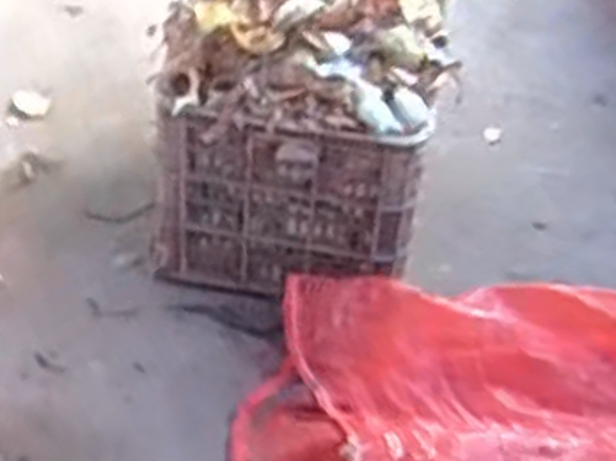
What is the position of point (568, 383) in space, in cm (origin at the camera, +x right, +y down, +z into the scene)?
(32.0, 18.9, 127.0)

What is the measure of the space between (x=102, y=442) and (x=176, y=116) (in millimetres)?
393

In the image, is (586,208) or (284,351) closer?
(284,351)

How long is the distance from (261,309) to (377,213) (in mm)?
201

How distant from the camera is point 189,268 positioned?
1369mm

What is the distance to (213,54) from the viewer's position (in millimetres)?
1276

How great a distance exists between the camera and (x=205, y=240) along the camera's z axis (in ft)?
4.45

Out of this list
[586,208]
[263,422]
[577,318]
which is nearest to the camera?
[263,422]

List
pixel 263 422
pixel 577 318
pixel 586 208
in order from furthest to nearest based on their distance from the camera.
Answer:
pixel 586 208 > pixel 577 318 > pixel 263 422

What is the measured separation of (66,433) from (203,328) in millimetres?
229

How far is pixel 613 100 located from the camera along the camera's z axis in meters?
2.02

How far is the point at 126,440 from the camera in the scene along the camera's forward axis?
1168mm

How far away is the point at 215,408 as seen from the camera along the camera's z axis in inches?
47.77

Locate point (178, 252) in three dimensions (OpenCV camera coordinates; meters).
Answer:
(-0.173, 0.030, 1.370)

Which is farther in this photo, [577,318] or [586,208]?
[586,208]

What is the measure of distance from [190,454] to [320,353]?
20.7cm

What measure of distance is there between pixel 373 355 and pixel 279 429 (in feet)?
0.50

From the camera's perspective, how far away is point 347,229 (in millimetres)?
1318

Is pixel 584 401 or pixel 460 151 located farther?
pixel 460 151

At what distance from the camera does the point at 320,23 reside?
127.2 centimetres

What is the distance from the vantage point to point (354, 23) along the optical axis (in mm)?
1280

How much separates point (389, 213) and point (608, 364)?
332mm

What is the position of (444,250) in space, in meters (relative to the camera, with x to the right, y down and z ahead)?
(0.199, 0.031, 1.521)
